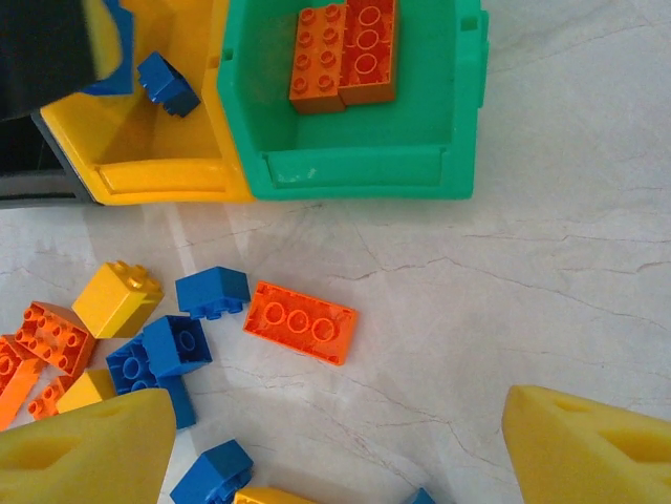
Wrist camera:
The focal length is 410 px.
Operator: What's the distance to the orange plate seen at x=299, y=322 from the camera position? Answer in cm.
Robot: It's roughly 24.0 cm from the lens.
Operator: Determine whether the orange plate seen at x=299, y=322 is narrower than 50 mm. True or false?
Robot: True.
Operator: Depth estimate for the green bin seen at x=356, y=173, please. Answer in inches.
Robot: About 8.4 in.
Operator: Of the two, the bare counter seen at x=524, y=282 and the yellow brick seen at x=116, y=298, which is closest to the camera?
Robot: I'd say the bare counter.
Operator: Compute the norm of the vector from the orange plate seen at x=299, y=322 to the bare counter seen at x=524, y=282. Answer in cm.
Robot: Best guess: 12.4 cm.
